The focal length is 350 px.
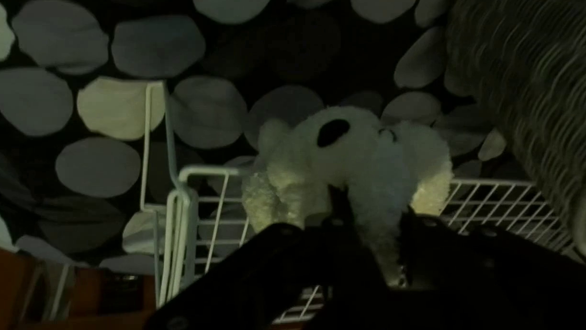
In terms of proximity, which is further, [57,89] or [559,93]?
[57,89]

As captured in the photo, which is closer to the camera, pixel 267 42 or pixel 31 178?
pixel 267 42

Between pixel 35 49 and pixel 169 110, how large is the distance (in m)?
0.128

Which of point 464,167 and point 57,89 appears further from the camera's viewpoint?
point 464,167

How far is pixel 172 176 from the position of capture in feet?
0.898

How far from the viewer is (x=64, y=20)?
0.318 m

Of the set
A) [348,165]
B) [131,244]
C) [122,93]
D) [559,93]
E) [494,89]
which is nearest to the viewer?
[348,165]

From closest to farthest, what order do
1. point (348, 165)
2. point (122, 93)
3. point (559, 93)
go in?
point (348, 165)
point (559, 93)
point (122, 93)

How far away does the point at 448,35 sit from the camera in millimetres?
403

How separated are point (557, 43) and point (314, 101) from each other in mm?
242

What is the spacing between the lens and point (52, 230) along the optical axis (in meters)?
0.489

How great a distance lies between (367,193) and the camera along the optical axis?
0.145 m

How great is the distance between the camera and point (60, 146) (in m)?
0.405

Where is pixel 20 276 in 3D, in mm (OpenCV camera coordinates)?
(-415, 169, 539)

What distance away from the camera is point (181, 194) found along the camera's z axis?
26.3 centimetres

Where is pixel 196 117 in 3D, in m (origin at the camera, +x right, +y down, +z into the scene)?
(-0.111, -0.054, 0.404)

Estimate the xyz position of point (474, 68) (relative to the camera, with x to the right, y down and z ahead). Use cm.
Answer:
(17.9, -9.5, 34.6)

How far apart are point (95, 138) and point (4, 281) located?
1.015 ft

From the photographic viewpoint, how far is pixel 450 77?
45.3 centimetres

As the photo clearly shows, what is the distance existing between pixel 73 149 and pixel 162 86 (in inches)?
5.42

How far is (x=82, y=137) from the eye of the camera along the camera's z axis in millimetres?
402

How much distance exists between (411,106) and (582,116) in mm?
261

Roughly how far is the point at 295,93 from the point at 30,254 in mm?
477
